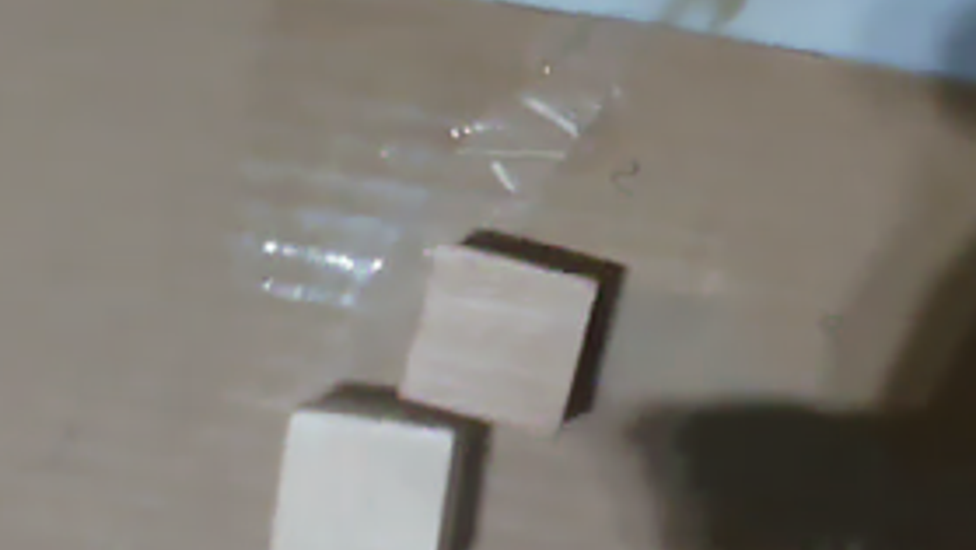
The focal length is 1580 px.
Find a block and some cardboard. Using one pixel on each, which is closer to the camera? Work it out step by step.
Block: pixel (501, 345), depth ≈ 28.5 cm
Cardboard: pixel (96, 159), depth ≈ 31.7 cm
Compare the depths: 28.5 < 31.7
Answer: block
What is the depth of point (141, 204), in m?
0.316
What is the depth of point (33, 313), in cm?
31.6
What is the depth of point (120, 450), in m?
0.316
